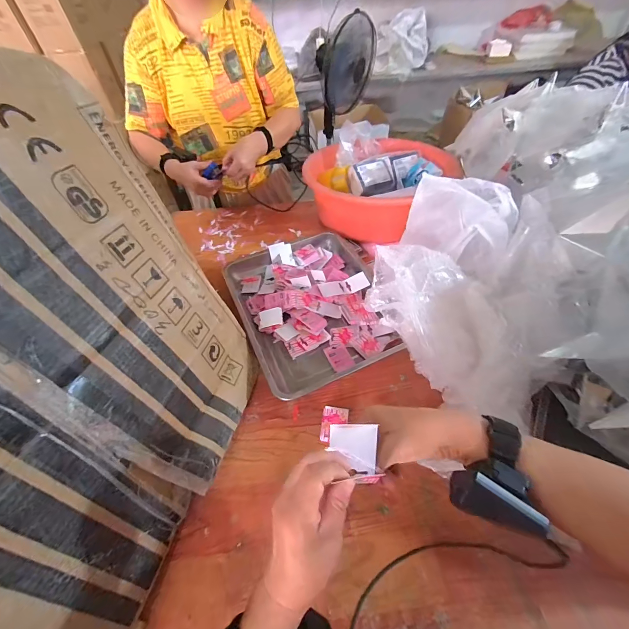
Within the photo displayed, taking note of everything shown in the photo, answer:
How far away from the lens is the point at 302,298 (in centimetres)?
75.4

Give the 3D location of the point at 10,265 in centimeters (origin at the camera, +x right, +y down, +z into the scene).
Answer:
(-32.4, -5.2, 33.0)

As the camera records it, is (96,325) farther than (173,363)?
No

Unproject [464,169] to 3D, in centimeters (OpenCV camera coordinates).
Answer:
(44.5, -42.9, 91.9)

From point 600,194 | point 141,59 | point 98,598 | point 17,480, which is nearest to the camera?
point 17,480

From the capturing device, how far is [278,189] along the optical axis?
1.113m

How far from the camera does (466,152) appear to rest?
35.91 inches

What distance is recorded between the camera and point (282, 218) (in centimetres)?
103.6

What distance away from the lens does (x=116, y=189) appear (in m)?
0.457

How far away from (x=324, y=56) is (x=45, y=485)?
196.0 cm

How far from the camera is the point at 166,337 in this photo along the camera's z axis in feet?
1.605

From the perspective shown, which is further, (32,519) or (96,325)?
(96,325)

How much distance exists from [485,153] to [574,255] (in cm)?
43.1

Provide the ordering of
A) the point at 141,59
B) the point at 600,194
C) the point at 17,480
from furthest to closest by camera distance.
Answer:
1. the point at 141,59
2. the point at 600,194
3. the point at 17,480

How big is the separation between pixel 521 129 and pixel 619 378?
630 millimetres

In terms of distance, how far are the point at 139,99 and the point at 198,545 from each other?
3.747ft

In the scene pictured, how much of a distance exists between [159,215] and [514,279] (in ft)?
2.114

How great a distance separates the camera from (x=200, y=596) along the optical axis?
443 mm

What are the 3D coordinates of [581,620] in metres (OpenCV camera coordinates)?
(0.366, 0.420, 0.426)

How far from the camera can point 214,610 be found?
43.5 centimetres

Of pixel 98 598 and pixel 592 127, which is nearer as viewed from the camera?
pixel 98 598

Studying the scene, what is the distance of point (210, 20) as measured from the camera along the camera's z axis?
0.859 meters

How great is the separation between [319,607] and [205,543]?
0.191 meters
